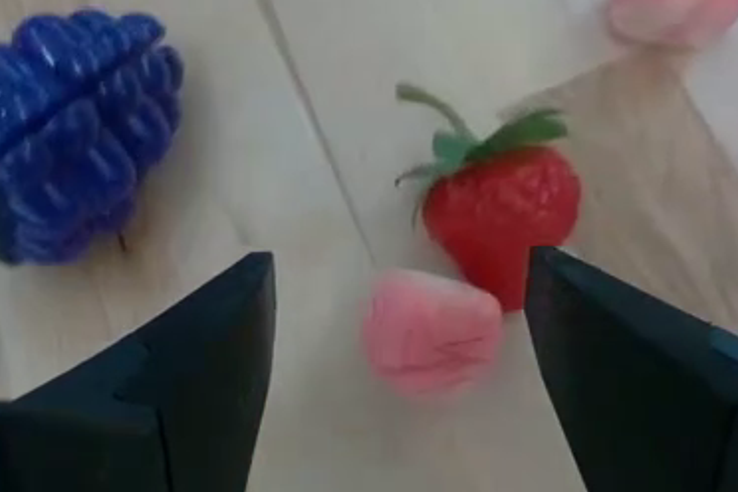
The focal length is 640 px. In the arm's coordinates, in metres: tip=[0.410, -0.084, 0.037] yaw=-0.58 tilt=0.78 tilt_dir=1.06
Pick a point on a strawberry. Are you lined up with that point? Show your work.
Strawberry: pixel (504, 189)
Going straight down, the gripper lands at: (395, 300)
Offset right in the image ≈ 0.022 m
Offset up in the image ≈ 0.020 m
Image right, in the arm's axes = (cos(yaw), sin(yaw)) = (cos(-0.58), sin(-0.58)) = (0.836, -0.548)
Image up, in the arm's axes = (-sin(yaw), cos(yaw)) = (0.548, 0.836)
Move = offset right × image right + offset up × image up = 0.022 × (0.836, -0.548) + 0.020 × (0.548, 0.836) = (0.029, 0.005) m
New position = tip + move = (0.410, -0.084) + (0.029, 0.005) = (0.439, -0.079) m
Length of the move = √(0.029² + 0.005²) = 0.029 m
Lined up (within 0.02 m)? 0.029 ≥ 0.02, so no
